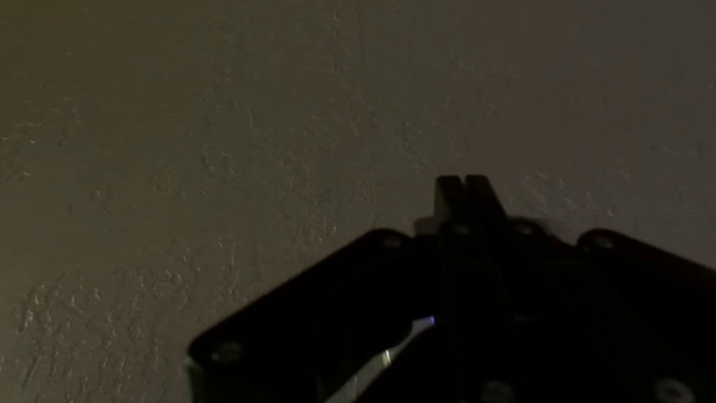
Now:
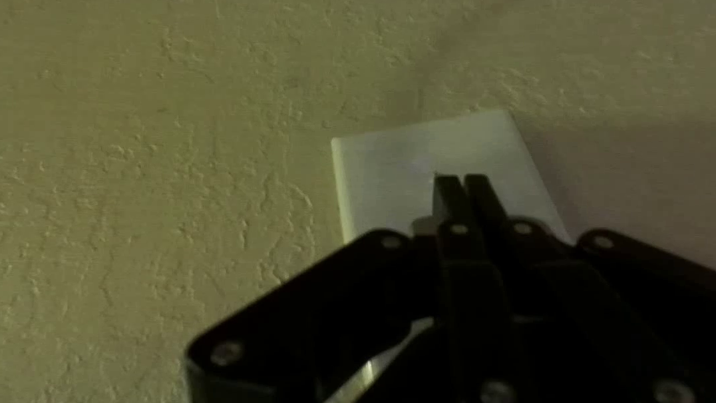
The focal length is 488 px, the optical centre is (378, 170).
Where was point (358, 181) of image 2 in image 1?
hidden
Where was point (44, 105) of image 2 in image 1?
[98, 229]
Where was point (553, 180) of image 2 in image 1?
hidden
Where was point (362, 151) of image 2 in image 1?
hidden
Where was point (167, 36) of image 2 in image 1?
[206, 152]
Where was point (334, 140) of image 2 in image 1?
hidden
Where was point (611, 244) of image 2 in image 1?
on the gripper
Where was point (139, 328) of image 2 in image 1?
out of view
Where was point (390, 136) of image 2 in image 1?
hidden
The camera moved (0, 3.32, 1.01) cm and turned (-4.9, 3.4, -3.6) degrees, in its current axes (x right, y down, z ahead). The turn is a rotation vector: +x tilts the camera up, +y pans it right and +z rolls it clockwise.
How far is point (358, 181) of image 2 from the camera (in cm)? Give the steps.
In image 1: hidden, so can't triangulate
Depth ≈ 20.1 cm
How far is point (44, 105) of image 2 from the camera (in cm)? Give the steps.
In image 1: (98, 229)
Lens distortion: small
With the camera's turn undone = (98, 229) rotated by (4.9, -3.4, 3.6) degrees = (58, 169)
Parallax in y = 169 - 105 = 64 px
Pixels from centre = 169 - 170 = -1 px
Depth = (focal length · move down - pixels from centre · move ahead) / parallax = (488 · 3.32 - (-1) · 1.01) / 64 = (1620.16 - (-1.01)) / 64 = 1621.17 / 64 = 25.3 cm
